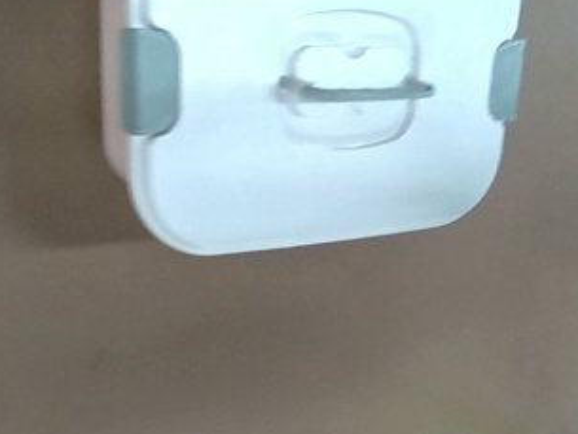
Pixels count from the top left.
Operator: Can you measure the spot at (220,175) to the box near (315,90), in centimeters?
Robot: 9.0 centimeters
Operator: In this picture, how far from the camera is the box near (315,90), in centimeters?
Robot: 51.5 centimeters
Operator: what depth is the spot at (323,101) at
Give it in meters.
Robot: 0.523 meters
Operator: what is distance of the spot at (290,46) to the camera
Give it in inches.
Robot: 19.8 inches
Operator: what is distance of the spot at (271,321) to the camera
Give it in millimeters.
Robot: 735 millimeters
